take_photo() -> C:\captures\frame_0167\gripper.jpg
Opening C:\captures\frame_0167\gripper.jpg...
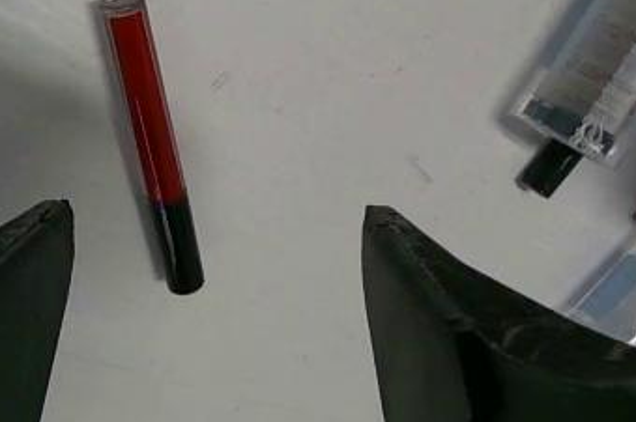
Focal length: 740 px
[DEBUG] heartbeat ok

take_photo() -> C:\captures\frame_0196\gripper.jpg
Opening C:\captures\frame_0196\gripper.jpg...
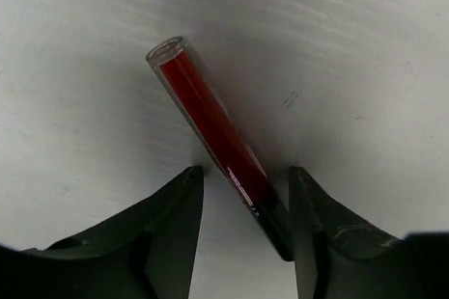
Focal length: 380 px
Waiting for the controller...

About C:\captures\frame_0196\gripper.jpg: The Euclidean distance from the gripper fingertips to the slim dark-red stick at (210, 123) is 32 mm.
